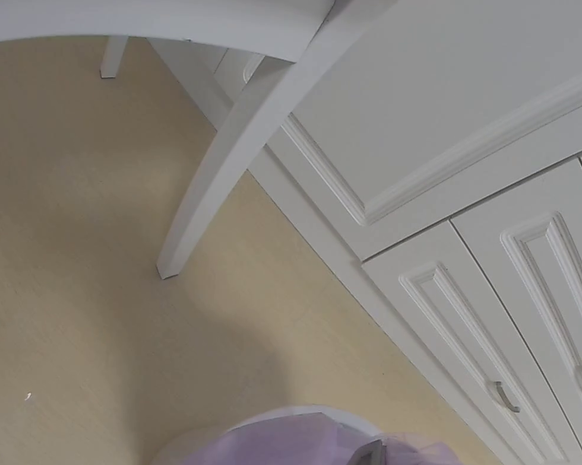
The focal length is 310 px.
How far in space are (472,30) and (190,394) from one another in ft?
1.757

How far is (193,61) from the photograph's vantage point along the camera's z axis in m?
0.532

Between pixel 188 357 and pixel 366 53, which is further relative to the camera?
pixel 188 357

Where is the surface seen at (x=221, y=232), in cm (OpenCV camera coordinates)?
(-11.0, -0.2, 50.3)

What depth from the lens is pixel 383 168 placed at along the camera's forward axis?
0.409m

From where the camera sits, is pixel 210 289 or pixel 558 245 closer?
pixel 558 245

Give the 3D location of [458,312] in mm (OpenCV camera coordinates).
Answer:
(267, 127, 436)

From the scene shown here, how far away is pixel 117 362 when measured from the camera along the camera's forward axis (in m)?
0.345

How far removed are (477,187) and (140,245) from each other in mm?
449

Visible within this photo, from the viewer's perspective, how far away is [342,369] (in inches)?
19.50

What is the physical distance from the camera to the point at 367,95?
37.3 cm

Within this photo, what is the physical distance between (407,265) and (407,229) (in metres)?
0.065

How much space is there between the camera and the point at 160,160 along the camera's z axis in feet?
1.645

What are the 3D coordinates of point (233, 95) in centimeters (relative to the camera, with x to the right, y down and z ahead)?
(-10.0, -22.1, 50.5)

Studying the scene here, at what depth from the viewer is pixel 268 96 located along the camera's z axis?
188mm

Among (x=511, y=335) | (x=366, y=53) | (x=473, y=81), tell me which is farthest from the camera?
(x=511, y=335)

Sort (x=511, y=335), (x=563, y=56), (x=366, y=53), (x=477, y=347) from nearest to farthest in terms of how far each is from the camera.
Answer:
(x=563, y=56) < (x=366, y=53) < (x=511, y=335) < (x=477, y=347)

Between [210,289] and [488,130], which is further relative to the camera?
[210,289]

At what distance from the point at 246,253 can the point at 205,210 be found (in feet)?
0.718

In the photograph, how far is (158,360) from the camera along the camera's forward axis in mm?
370

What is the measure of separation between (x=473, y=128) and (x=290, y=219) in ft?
1.148

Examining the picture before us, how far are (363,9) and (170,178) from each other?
0.421 meters

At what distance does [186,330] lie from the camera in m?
0.406
